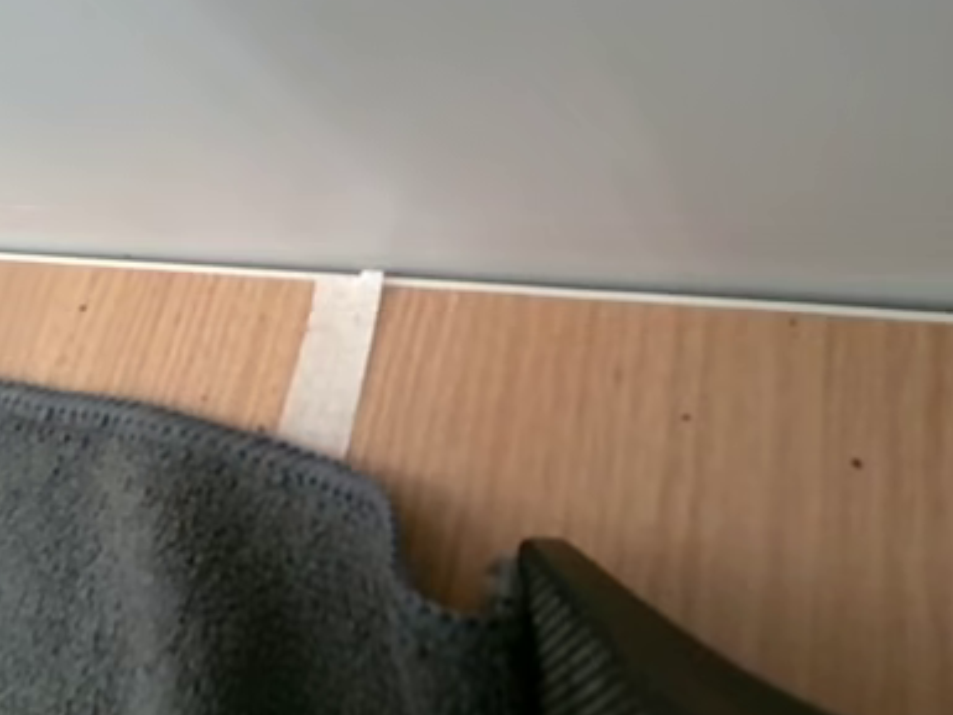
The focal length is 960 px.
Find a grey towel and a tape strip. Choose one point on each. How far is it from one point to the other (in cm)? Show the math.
Grey towel: at (228, 693), depth ≈ 13.6 cm
Tape strip: at (337, 337), depth ≈ 14.7 cm
Difference across the image ≈ 5.3 cm
Depth difference = 14.7 − 13.6 = 1.1 cm
Distance = √(difference across the image² + depth difference²) = √(5.3² + 1.1²) = 5.4 cm
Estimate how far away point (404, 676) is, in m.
0.125
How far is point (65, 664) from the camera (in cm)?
14.7
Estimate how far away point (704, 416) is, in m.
0.122
